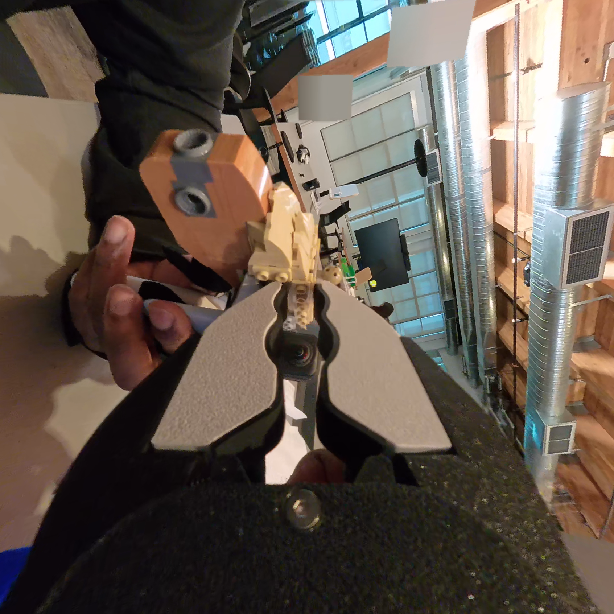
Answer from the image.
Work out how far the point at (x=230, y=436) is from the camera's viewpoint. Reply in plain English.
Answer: The point at (x=230, y=436) has a depth from the camera of 6.5 cm.
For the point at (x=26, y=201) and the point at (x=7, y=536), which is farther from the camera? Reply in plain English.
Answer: For the point at (x=26, y=201) versus the point at (x=7, y=536), the deeper object is the point at (x=26, y=201).
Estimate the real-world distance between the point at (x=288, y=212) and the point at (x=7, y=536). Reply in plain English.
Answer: The 3D distance between the point at (x=288, y=212) and the point at (x=7, y=536) comes to 23.1 cm.
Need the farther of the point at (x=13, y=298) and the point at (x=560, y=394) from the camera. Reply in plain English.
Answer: From the camera's viewpoint, the farther of the point at (x=13, y=298) and the point at (x=560, y=394) is the point at (x=560, y=394).
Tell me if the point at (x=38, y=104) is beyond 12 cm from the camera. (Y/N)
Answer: Y
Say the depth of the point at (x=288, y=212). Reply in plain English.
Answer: The point at (x=288, y=212) sits 12.1 cm from the camera.
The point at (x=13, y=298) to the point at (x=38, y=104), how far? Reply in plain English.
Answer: From the point at (x=13, y=298) to the point at (x=38, y=104) it is 17.4 cm.
